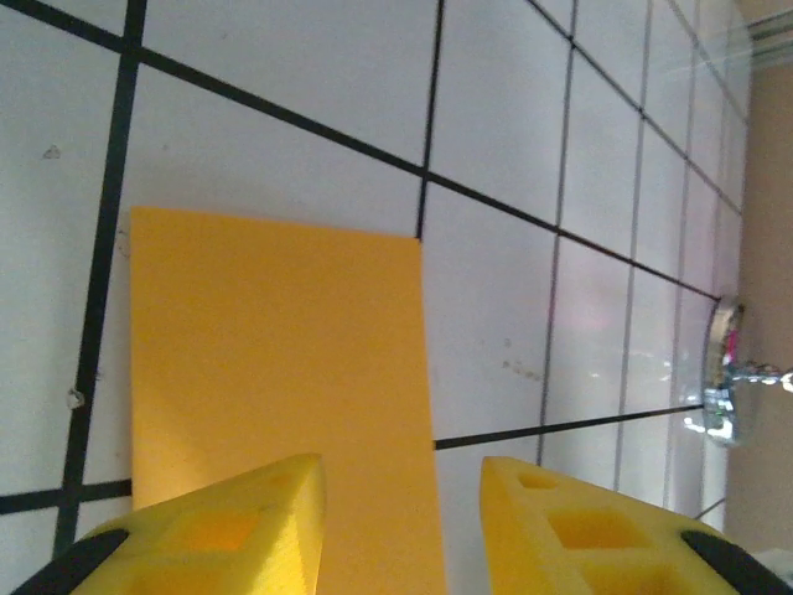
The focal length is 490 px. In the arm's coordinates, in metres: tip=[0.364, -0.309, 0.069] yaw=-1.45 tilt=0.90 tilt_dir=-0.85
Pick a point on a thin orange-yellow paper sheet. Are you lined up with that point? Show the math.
Thin orange-yellow paper sheet: pixel (279, 331)
Going straight down, the gripper lands at: (249, 424)
Gap right in the image ≈ 0.009 m
Gap up in the image ≈ 0.025 m
Image right, in the arm's axes = (cos(yaw), sin(yaw)) = (cos(-1.45), sin(-1.45)) = (0.121, -0.993)
Image up, in the arm's axes = (-sin(yaw), cos(yaw)) = (0.993, 0.121)
Move = gap right · image right + gap up · image up = 0.009 · (0.121, -0.993) + 0.025 · (0.993, 0.121) = (0.026, -0.006) m
New position = tip + move = (0.364, -0.309) + (0.026, -0.006) = (0.390, -0.315) m
Length of the move = √(0.026² + (-0.006)²) = 0.027 m
Lined up (within 0.02 m)? 0.027 ≥ 0.02, so no
